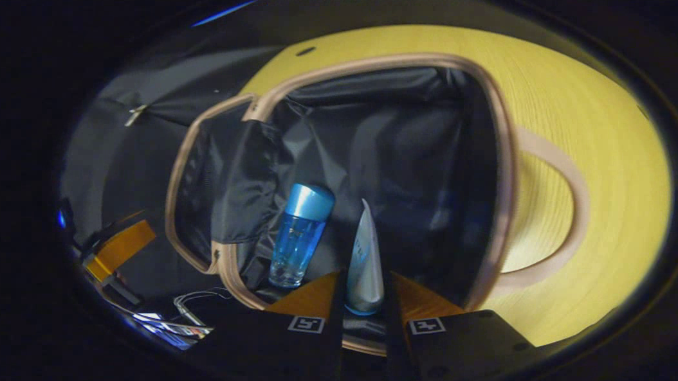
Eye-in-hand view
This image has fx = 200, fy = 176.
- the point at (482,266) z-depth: 8.6 cm
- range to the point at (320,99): 19.5 cm
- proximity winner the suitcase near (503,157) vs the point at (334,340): the point at (334,340)
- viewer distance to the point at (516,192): 7.7 cm
